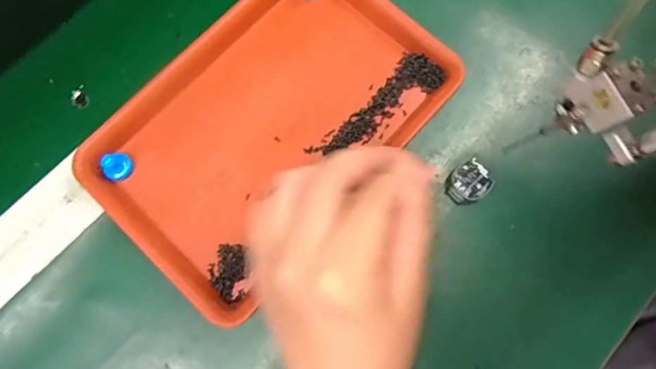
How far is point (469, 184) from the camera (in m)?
0.323
